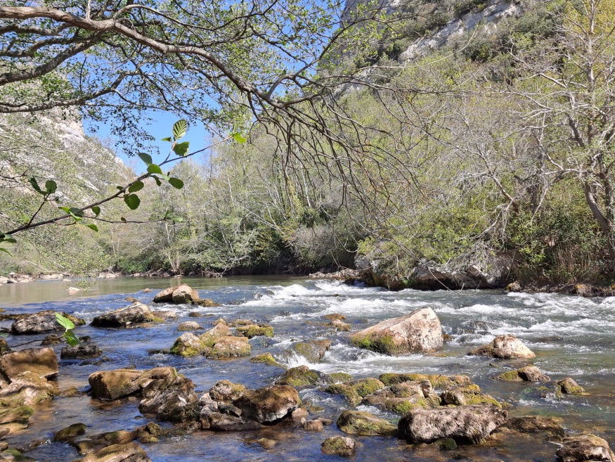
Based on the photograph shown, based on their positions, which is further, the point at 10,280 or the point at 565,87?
the point at 10,280

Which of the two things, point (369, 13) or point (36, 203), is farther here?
point (36, 203)

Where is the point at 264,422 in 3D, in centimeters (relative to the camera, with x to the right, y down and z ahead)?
(-60, 262, 652)

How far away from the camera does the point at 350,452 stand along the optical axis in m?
5.65

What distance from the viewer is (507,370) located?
8500 mm

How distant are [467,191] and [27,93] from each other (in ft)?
43.4

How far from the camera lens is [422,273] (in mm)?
18792

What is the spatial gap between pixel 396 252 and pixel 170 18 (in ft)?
7.95

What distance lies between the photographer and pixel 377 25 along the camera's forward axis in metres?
3.87

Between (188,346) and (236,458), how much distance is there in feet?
17.9

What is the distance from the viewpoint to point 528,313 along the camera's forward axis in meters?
13.6

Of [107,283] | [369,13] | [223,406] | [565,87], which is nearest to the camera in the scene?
[369,13]

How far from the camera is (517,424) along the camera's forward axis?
6196mm

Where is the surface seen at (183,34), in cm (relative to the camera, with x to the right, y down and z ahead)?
(-152, -238, 579)

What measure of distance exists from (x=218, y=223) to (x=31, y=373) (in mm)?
23722

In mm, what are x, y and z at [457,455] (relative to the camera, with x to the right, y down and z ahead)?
(1721, 2590, 5559)

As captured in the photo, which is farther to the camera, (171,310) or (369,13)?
(171,310)

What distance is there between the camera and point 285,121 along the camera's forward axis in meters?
3.33

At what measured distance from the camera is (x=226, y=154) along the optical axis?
18.3 m

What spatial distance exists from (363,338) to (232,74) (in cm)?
835

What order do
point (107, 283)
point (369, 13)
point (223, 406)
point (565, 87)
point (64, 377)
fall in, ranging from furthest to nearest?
point (107, 283), point (565, 87), point (64, 377), point (223, 406), point (369, 13)

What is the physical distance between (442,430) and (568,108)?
12317 mm

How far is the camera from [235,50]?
6173 millimetres
